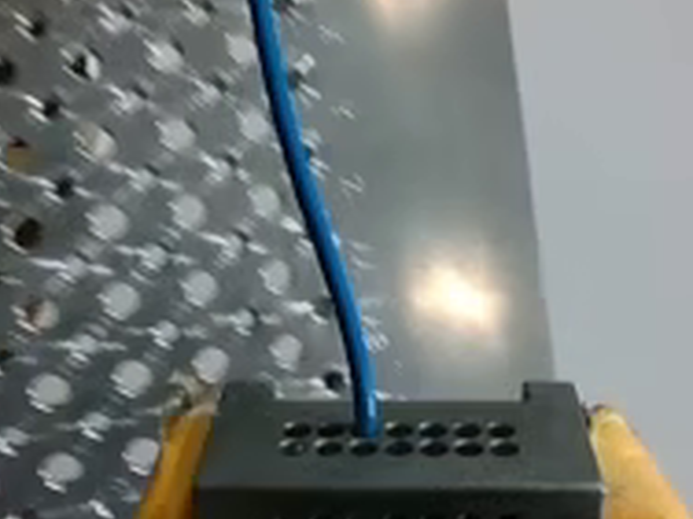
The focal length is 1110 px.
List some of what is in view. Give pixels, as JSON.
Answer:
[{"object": "connector", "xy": [399, 476]}]

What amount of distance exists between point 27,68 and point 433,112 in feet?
0.338

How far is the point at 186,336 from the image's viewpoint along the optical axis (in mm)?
282

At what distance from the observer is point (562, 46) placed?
31.5 cm

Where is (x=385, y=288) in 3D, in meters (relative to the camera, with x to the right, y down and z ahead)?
(0.010, 0.008, 0.293)

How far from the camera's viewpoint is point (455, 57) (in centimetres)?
29.8

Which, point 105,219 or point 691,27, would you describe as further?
point 691,27

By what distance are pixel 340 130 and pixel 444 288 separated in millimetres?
50

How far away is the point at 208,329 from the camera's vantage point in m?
0.283

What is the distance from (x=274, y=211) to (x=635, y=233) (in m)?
0.108

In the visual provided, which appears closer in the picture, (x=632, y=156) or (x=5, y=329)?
(x=5, y=329)

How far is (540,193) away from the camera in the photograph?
31.2 centimetres

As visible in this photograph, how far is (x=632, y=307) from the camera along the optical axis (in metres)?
0.321

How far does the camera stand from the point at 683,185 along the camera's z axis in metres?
0.324

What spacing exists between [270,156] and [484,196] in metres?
0.059

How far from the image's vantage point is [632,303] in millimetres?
321

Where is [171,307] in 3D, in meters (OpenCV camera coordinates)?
(-0.044, 0.012, 0.281)
